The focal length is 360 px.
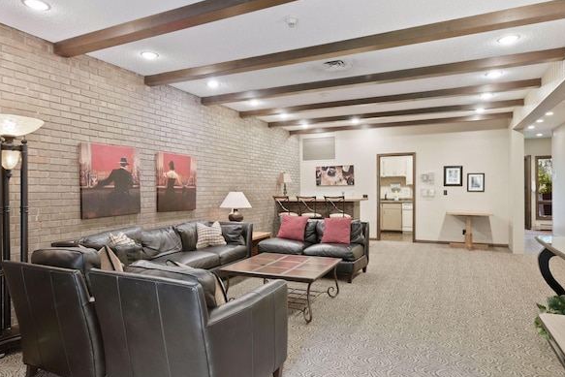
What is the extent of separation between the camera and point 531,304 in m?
4.07

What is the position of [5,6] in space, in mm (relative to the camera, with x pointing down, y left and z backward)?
(-1518, 2310, -2965)

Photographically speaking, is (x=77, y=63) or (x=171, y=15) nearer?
(x=171, y=15)

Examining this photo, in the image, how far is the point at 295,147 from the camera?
375 inches

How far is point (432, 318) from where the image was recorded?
3.66 m

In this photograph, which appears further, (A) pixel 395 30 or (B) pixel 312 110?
(B) pixel 312 110

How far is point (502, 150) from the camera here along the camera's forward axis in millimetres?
7961

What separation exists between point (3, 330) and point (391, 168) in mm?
9779

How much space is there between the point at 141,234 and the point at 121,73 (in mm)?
2063

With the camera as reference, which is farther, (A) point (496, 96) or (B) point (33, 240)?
(A) point (496, 96)

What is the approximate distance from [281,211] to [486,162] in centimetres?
471

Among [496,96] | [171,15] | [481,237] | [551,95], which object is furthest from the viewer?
[481,237]

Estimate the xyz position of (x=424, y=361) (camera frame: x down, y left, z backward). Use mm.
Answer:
(1317, -1086, -2768)

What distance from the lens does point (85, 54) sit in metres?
4.07

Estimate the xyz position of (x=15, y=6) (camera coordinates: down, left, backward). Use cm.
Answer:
(-152, 223, -297)

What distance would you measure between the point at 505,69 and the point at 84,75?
16.9 feet

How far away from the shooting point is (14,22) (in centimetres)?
327

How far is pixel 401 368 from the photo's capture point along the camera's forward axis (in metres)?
2.65

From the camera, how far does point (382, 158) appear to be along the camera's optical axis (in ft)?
35.0

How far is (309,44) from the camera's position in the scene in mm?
3865

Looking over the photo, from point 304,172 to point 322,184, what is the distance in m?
0.57

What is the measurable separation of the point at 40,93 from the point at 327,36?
2971 mm

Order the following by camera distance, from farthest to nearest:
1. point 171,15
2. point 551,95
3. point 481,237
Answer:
point 481,237 > point 551,95 > point 171,15
